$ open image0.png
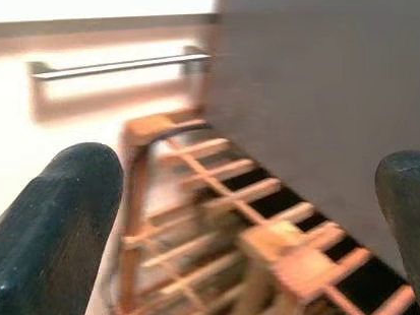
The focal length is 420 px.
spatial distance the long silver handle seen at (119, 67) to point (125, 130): 3.8 inches
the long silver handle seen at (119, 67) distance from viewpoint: 16.5 inches
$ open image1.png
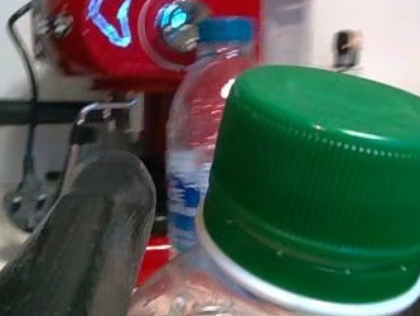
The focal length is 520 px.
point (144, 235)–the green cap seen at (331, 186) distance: 1.6 inches
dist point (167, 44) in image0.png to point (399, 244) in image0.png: 15.7 inches
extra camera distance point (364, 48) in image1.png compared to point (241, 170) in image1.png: 27.0 inches
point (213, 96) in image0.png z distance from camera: 20.7 inches
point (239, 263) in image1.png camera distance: 2.6 inches
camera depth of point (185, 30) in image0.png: 18.0 inches
